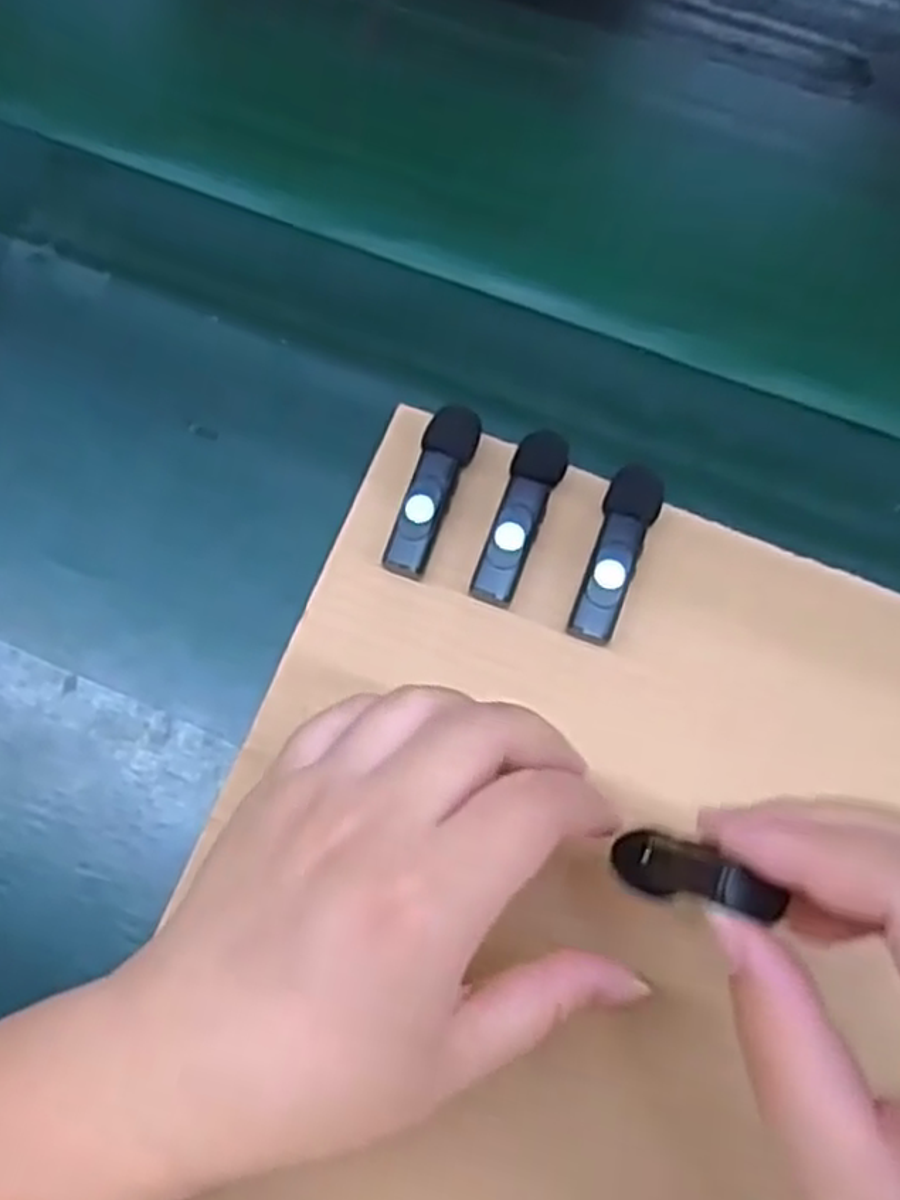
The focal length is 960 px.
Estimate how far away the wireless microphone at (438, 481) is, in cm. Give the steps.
Opposite edges: (463, 406), (400, 575)
Actual size across the view ~ 6.5 cm
Size in the image = sqrt((463 - 400)**2 + (575 - 406)**2) = 180 px
Depth = focal length * actual size / size in the image = 960 * 6.5 / 180 = 34.7 cm
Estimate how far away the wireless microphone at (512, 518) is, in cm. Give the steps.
Opposite edges: (552, 431), (481, 600)
Actual size across the view ~ 6.5 cm
Size in the image = sqrt((552 - 481)**2 + (600 - 431)**2) = 183 px
Depth = focal length * actual size / size in the image = 960 * 6.5 / 183 = 34.1 cm
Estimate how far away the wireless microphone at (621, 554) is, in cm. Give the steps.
Opposite edges: (645, 467), (587, 641)
Actual size across the view ~ 6.4 cm
Size in the image = sqrt((645 - 587)**2 + (641 - 467)**2) = 183 px
Depth = focal length * actual size / size in the image = 960 * 6.4 / 183 = 33.6 cm
